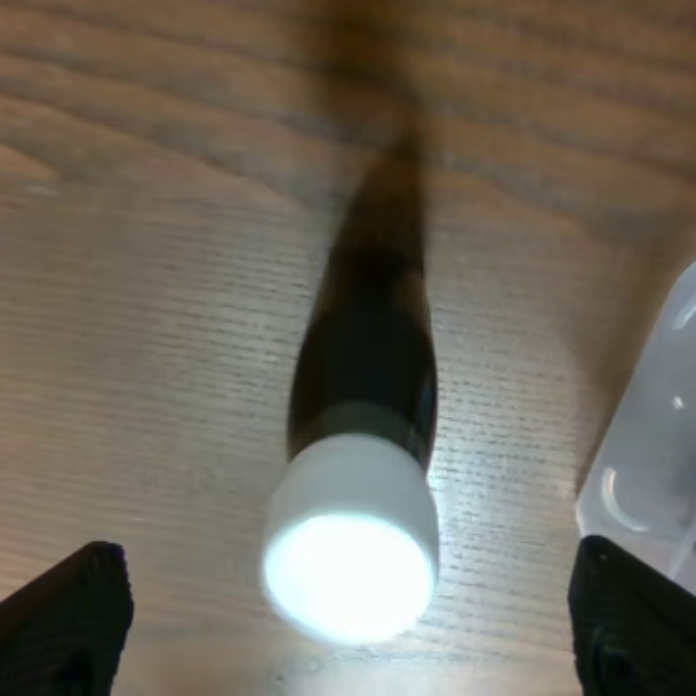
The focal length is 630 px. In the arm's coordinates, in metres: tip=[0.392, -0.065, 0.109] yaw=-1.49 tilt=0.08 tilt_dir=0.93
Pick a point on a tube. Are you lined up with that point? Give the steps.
Tube: pixel (366, 389)
Where the gripper would land: (329, 559)
Gap right in the picture ≈ 0.005 m
Gap up in the picture ≈ 0.011 m
Picture right, in the arm's axes = (cos(yaw), sin(yaw)) = (cos(-1.49), sin(-1.49)) = (0.081, -0.997)
Picture up, in the arm's axes = (-sin(yaw), cos(yaw)) = (0.997, 0.081)
Move = gap right × picture right + gap up × picture up = 0.005 × (0.081, -0.997) + 0.011 × (0.997, 0.081) = (0.011, -0.004) m
Goal = tip + move = (0.392, -0.065) + (0.011, -0.004) = (0.403, -0.069) m
Length of the move = √(0.011² + (-0.004)²) = 0.012 m
Lined up (within 0.02 m)? 0.012 < 0.02, so yes
